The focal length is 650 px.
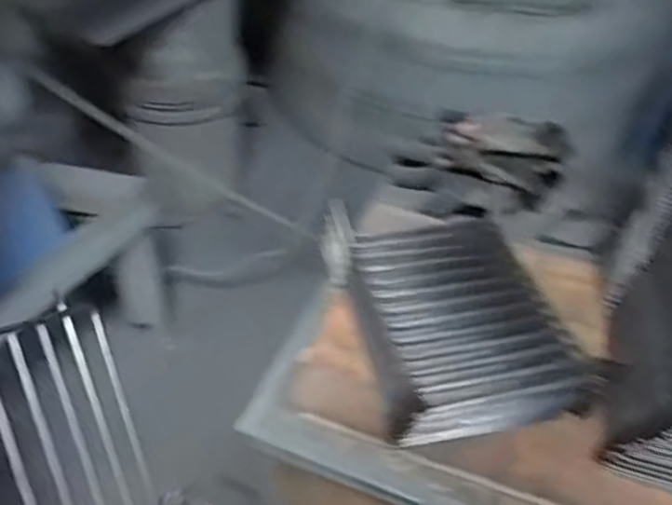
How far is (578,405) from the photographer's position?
2.250 feet

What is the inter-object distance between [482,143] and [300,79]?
3.568 ft

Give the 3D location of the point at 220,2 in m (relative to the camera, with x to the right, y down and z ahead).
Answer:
(-0.249, -0.537, 1.394)

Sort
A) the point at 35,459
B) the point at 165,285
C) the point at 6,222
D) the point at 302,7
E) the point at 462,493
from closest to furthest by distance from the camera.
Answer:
the point at 35,459 < the point at 462,493 < the point at 6,222 < the point at 165,285 < the point at 302,7

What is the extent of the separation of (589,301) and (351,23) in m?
1.041

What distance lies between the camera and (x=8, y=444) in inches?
20.87

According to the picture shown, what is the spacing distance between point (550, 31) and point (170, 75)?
36.35 inches

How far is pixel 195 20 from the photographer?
4.547 ft

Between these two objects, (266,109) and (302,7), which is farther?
(266,109)

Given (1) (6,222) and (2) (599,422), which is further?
(1) (6,222)

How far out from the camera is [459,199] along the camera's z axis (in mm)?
909

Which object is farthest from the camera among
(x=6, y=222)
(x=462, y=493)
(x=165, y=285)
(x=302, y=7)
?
(x=302, y=7)

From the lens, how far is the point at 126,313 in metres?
1.277

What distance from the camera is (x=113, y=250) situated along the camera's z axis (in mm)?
1207

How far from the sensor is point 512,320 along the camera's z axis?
0.697 metres

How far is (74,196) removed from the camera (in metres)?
1.105

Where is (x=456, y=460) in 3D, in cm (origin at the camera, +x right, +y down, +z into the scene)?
(12.2, 21.1, 65.7)

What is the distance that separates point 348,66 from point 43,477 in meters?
1.421

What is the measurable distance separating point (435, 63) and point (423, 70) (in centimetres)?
3.5

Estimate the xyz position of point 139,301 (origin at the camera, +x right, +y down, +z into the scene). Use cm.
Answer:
(-39.0, 9.7, 128.5)

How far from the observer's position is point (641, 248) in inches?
28.84

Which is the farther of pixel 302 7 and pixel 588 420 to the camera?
pixel 302 7
